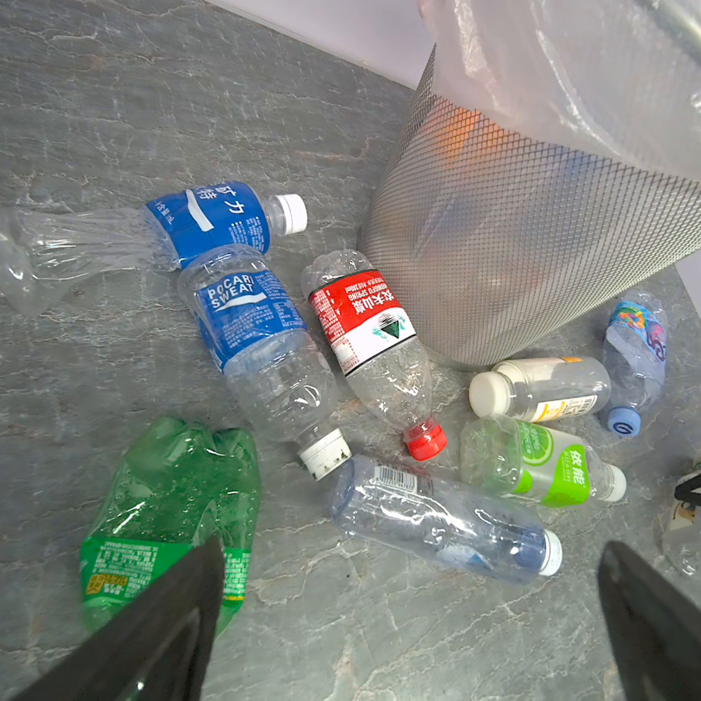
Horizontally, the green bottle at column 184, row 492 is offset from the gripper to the left.
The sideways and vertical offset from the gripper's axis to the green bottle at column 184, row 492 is 122 mm left and 85 mm down.
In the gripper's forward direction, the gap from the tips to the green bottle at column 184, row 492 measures 108 mm.
